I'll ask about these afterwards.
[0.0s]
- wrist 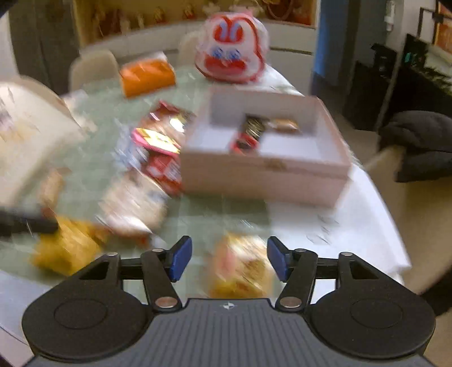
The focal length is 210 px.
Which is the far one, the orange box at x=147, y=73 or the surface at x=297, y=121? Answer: orange box at x=147, y=73
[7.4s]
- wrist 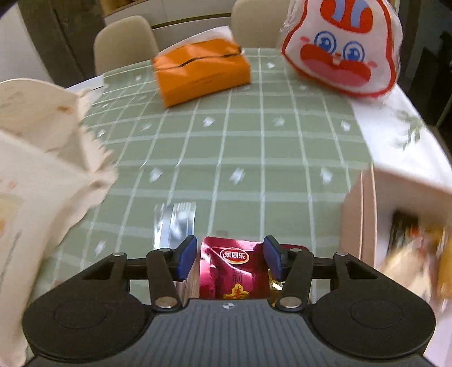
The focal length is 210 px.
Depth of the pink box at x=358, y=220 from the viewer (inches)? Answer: 5.7
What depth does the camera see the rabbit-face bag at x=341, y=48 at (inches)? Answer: 9.3
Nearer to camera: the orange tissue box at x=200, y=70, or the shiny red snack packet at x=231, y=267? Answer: shiny red snack packet
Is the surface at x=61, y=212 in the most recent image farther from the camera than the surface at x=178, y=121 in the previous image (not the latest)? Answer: No
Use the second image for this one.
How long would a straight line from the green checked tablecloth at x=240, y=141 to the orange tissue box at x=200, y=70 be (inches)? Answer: 5.4
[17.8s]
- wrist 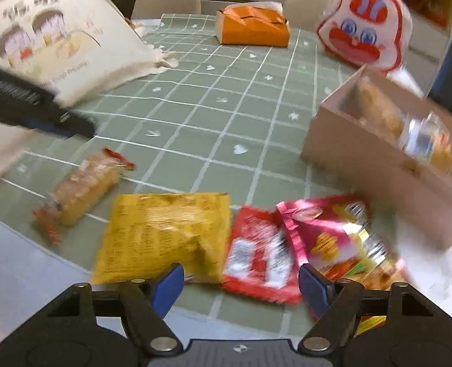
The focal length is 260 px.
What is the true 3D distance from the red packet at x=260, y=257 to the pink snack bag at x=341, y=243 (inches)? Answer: 2.6
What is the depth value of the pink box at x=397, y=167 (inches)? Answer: 7.9
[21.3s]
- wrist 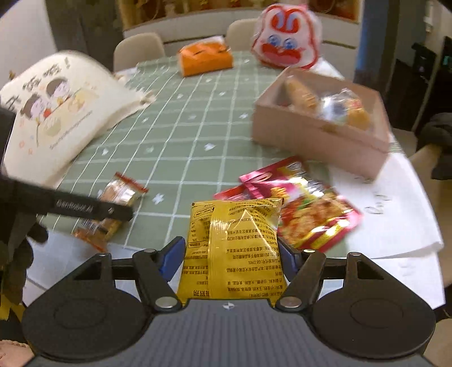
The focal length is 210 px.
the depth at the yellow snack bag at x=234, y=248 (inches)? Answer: 4.6
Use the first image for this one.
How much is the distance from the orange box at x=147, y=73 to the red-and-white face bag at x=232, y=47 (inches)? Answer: 9.5
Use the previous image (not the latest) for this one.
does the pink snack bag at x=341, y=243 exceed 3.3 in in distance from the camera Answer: Yes
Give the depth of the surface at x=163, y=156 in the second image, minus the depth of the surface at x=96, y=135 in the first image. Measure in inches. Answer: -4.6
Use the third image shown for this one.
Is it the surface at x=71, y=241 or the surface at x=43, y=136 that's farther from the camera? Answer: surface at x=43, y=136
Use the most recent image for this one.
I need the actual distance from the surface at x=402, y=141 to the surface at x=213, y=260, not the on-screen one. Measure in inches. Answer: 90.7
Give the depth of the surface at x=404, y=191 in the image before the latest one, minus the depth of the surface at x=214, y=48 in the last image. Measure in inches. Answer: -12.3
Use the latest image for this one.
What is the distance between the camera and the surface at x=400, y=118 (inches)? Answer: 62.2
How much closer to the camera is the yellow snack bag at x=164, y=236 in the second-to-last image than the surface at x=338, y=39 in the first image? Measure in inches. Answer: 78.8
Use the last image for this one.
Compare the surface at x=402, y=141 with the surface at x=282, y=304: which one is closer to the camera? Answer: surface at x=282, y=304
